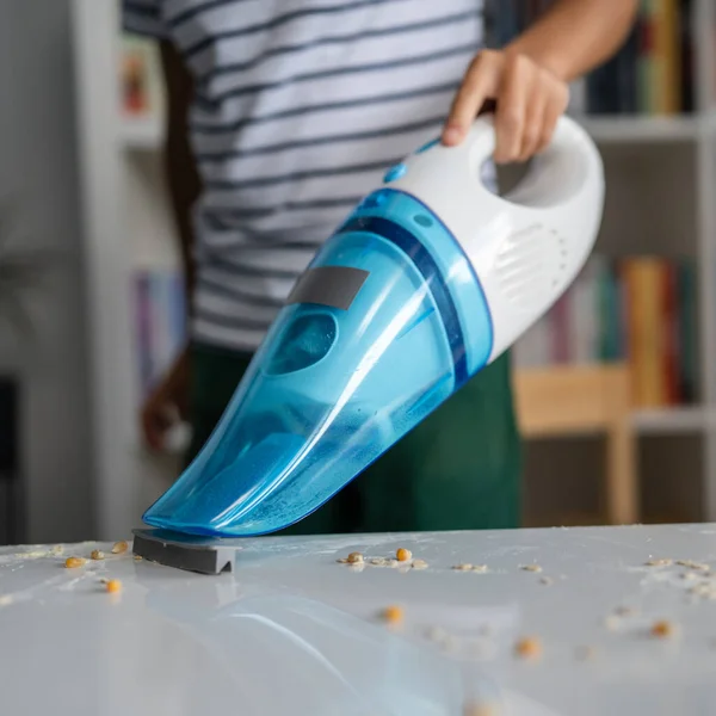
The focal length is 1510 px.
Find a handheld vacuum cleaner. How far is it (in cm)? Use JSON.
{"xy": [382, 334], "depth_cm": 95.9}
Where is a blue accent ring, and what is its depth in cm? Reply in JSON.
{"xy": [429, 278], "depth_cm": 98.1}
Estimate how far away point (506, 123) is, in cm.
106.9
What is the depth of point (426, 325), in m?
0.978
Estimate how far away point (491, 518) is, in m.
1.183
